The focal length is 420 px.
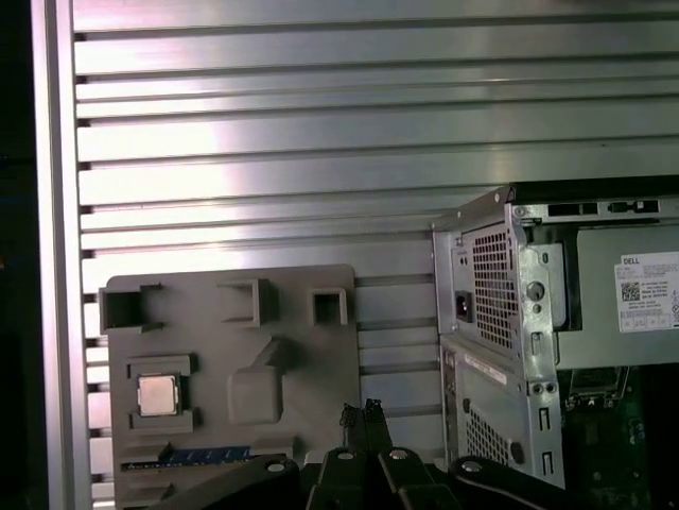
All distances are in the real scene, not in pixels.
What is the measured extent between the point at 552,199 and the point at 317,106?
24.1 centimetres

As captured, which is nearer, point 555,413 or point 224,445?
point 555,413

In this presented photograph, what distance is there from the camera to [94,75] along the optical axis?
0.38m

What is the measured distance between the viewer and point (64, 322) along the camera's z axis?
0.38m

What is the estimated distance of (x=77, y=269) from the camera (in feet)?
1.23

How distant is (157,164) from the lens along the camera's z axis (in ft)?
1.25

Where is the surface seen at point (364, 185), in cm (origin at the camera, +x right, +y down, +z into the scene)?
(2.3, -6.9, 38.6)

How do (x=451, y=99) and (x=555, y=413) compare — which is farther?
(x=451, y=99)

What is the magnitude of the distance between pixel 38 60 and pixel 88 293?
0.716ft

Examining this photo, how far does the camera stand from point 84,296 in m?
0.38

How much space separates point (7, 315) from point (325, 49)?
50.82 inches

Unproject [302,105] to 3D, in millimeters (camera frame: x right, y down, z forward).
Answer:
(-34, -143, 387)

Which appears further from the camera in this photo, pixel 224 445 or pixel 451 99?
pixel 451 99

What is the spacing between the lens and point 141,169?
380mm

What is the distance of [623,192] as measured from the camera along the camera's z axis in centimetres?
21.9

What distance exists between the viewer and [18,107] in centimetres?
121.1

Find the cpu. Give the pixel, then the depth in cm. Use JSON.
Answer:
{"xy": [160, 396], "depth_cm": 35.4}

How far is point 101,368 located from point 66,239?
12.0 centimetres
